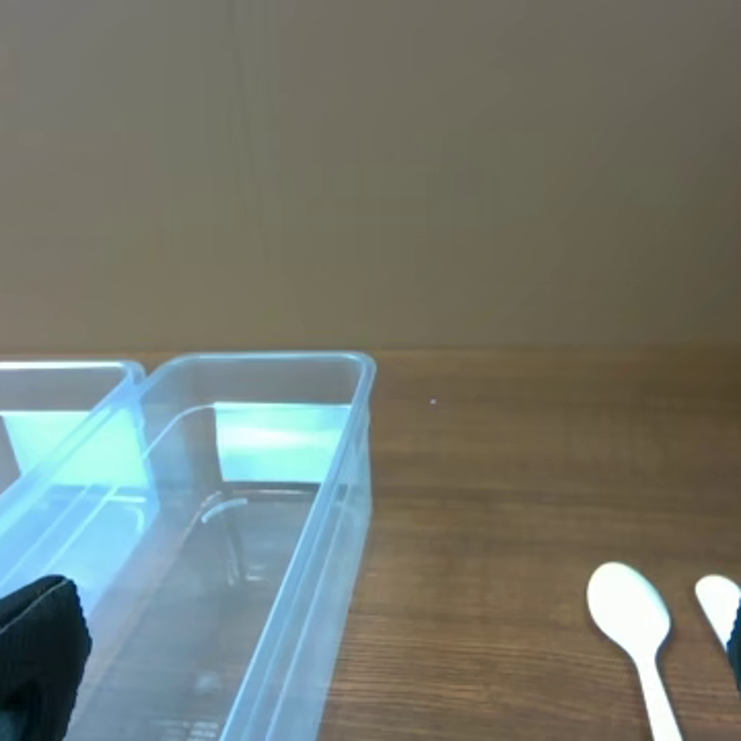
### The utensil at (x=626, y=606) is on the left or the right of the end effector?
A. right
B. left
A

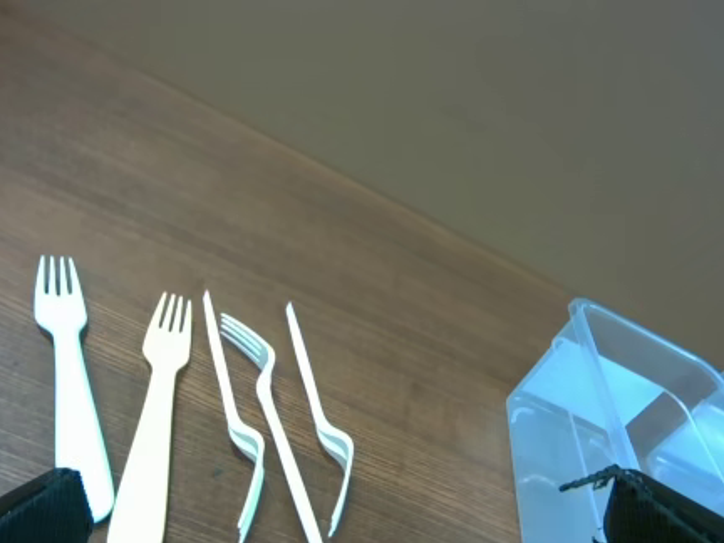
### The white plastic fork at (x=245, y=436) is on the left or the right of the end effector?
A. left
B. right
A

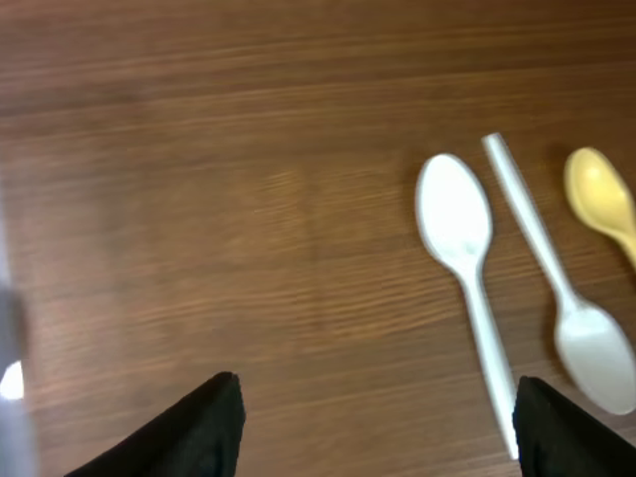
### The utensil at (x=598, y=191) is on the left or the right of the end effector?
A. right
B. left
A

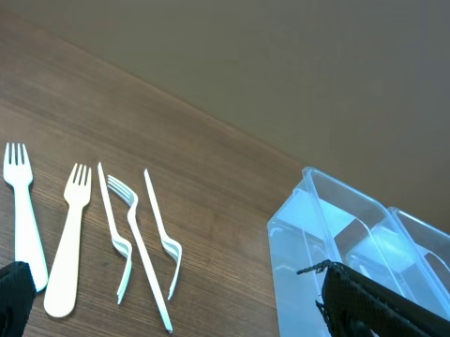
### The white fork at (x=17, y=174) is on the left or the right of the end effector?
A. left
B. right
A

